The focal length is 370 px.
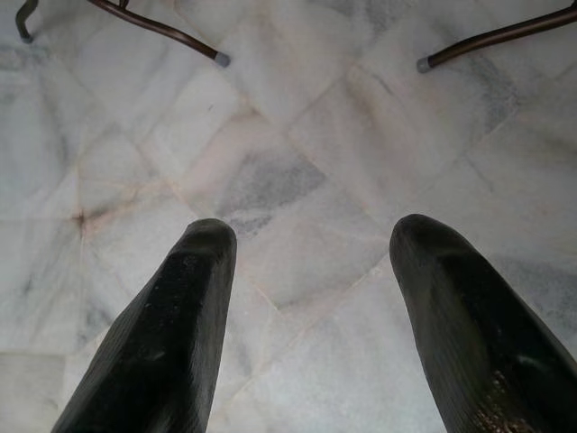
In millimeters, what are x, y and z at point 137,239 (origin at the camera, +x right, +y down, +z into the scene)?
(-337, 44, 813)

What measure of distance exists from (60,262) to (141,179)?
28.2 cm

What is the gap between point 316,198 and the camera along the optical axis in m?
0.709

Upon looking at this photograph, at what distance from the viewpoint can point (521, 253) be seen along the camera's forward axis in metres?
0.606

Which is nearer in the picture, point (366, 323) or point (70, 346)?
point (366, 323)

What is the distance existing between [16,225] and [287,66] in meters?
0.774

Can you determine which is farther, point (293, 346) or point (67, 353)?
point (67, 353)

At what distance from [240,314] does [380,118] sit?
1.524 ft

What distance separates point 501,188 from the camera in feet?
2.059

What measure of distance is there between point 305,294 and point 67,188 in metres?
0.643

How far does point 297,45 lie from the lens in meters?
0.784

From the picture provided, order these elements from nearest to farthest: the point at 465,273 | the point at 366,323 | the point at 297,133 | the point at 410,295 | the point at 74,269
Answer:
the point at 465,273, the point at 410,295, the point at 366,323, the point at 297,133, the point at 74,269

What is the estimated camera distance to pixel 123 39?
2.978 feet

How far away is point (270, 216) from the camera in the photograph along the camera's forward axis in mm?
730

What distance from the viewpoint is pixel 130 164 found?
2.783ft

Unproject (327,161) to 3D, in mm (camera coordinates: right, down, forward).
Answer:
(73, -113, 715)

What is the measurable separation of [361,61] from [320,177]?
0.250 m

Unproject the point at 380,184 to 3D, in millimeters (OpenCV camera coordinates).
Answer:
(168, -65, 681)

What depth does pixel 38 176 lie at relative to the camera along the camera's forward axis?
0.923 m

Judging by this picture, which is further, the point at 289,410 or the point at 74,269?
the point at 74,269

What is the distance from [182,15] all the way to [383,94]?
20.82 inches

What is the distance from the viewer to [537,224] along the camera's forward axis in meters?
0.606

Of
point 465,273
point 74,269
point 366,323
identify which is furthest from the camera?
point 74,269
